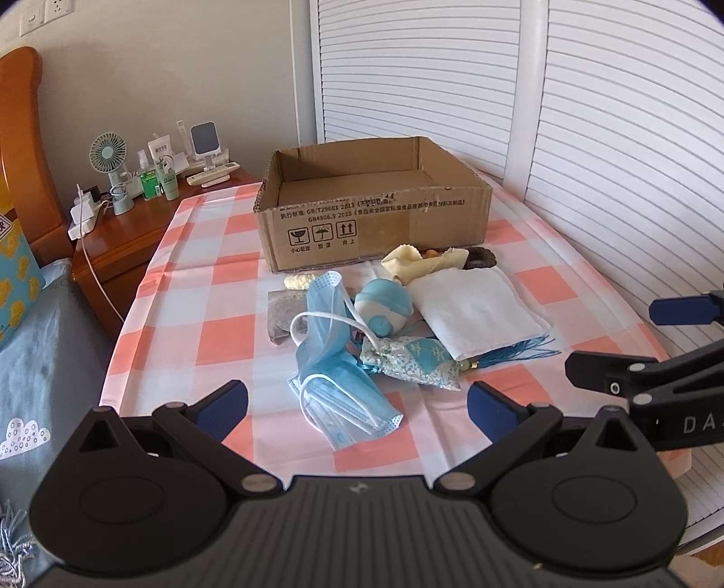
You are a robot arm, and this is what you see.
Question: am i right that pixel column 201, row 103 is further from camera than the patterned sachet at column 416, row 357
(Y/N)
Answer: Y

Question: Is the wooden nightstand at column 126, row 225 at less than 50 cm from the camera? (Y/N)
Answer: N

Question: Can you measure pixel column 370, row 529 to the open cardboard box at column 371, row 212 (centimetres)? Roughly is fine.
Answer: About 31 cm

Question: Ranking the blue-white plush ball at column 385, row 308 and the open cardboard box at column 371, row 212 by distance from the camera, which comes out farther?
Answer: The open cardboard box

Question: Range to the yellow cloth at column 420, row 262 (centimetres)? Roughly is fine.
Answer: About 32 cm

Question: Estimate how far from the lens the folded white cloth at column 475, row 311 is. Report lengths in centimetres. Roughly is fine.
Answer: About 28 cm

